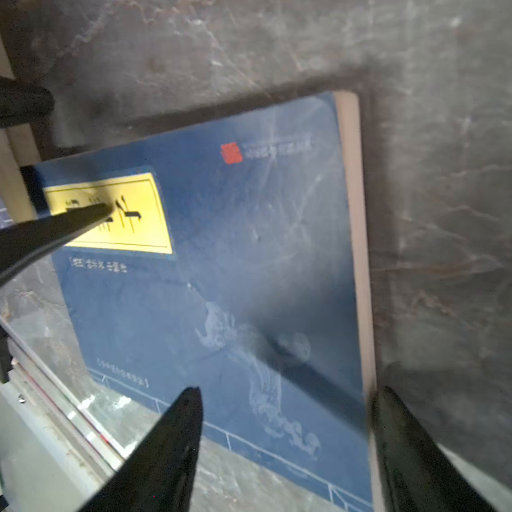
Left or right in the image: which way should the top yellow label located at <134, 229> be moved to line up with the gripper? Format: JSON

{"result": "right"}

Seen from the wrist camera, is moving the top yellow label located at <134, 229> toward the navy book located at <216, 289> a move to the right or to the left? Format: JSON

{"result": "right"}

